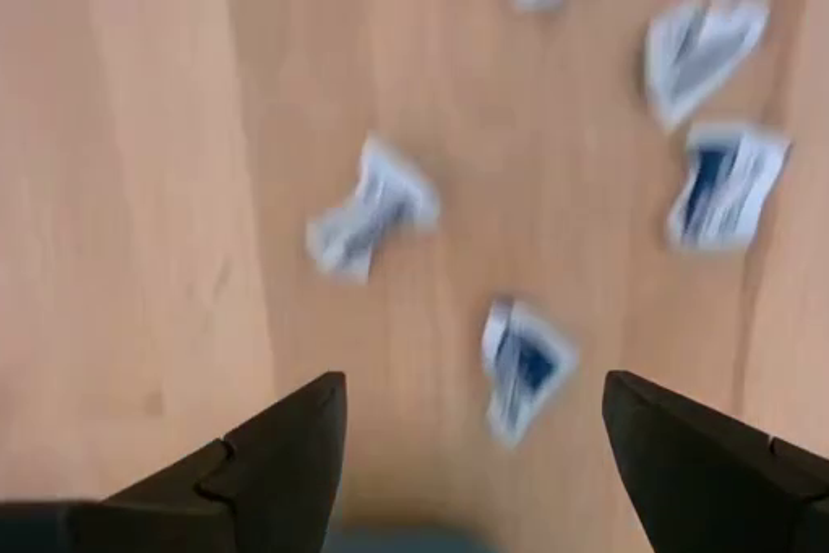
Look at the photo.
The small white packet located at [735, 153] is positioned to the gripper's right.
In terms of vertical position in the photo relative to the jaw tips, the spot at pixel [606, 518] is further down.
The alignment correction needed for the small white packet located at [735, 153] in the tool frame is 10.0 cm right and 4.0 cm up.
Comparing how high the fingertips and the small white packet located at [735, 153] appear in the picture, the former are lower.
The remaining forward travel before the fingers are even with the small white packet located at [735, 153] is 9.5 cm.
